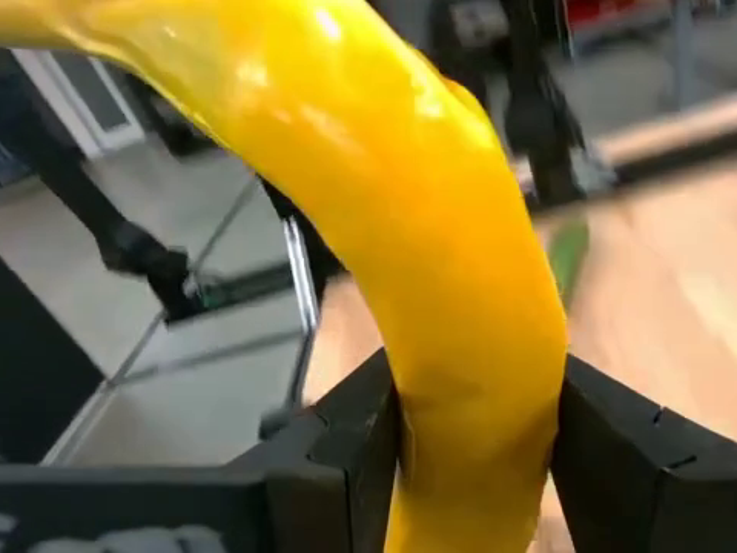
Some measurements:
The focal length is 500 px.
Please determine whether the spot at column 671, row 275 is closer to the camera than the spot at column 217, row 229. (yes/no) yes
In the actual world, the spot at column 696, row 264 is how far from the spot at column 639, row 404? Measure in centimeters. approx. 51.6cm
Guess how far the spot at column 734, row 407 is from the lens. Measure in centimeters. approx. 35.2cm
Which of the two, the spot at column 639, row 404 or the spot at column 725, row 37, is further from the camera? the spot at column 725, row 37
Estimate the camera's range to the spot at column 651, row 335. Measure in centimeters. approx. 43.9cm
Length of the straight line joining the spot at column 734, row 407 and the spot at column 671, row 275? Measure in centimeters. approx. 17.5cm
